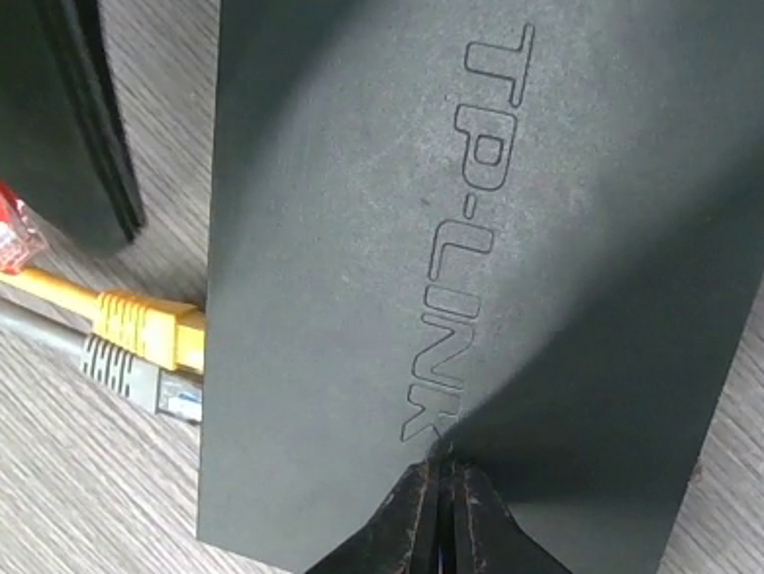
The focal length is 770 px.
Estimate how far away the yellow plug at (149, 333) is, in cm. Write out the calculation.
Actual size ≈ 1.4 cm
Endpoints: (145, 359), (156, 301)
Size in pixels = √((156 − 145)² + (359 − 301)²) = 59 px
Distance = focal length × actual size ÷ size in pixels = 770 × 1.4 ÷ 59 = 18.3 cm
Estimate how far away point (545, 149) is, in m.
0.126
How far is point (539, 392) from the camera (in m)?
0.141
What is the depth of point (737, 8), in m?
0.113
